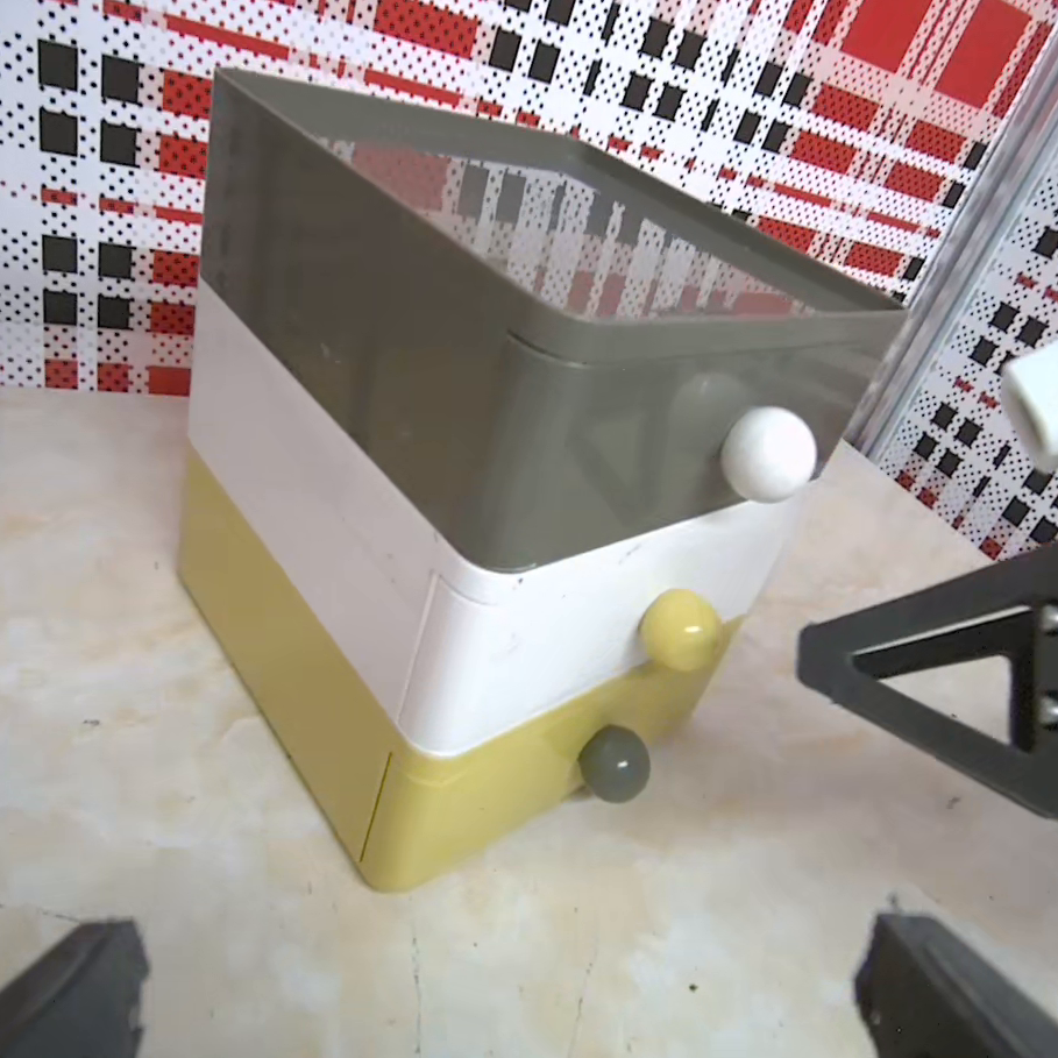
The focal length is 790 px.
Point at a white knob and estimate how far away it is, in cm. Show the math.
Pixel: (772, 444)
Opposite edges: (732, 485), (803, 422)
Size in the image = √((803 − 732)² + (485 − 422)²) = 95 px
Physical size ≈ 2.8 cm
Distance = focal length × physical size ÷ size in the image = 790 × 2.8 ÷ 95 = 23.3 cm
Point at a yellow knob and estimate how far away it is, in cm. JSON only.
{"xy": [679, 627], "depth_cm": 28.1}
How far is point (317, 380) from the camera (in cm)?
25.5
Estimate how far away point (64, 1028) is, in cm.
8.5
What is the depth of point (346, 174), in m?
0.225
